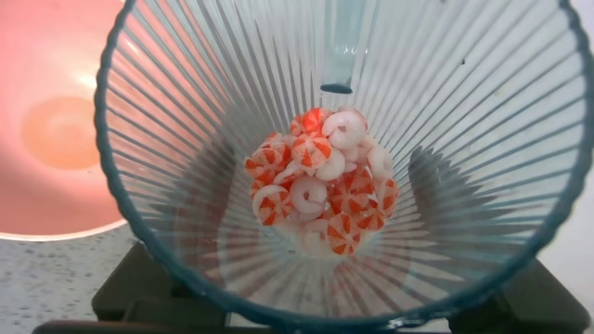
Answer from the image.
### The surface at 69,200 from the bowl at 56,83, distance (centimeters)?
8.2 centimeters

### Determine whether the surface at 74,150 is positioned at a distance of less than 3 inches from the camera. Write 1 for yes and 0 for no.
0

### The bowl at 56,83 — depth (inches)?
7.9 inches

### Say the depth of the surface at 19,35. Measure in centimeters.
18.0 centimeters

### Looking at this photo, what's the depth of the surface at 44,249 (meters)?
0.196 meters

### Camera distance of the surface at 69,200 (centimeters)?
18.3 centimeters

